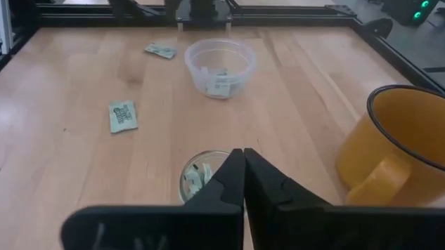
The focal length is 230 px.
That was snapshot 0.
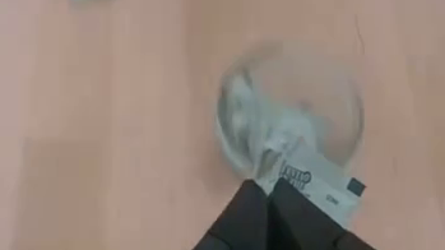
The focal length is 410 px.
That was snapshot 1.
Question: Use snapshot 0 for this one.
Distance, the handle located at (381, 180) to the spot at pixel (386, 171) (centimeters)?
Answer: My estimate is 0.8 cm.

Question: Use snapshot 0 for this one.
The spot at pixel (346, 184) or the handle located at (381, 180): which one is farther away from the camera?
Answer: the spot at pixel (346, 184)

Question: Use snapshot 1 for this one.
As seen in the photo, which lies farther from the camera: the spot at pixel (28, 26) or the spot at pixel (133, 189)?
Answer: The spot at pixel (28, 26), I'd say.

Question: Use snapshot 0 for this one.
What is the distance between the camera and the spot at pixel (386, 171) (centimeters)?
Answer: That's 18.6 cm.

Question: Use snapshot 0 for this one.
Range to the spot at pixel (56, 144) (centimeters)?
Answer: 27.4 cm, roughly.

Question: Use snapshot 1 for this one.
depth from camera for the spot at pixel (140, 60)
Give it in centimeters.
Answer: I'd say 25.0 cm.

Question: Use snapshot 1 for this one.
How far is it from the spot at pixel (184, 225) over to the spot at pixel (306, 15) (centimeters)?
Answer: Just about 15.5 cm.

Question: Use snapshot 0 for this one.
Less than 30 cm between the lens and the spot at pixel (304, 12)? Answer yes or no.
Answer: no

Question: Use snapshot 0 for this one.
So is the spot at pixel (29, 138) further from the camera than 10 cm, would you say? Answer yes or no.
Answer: yes

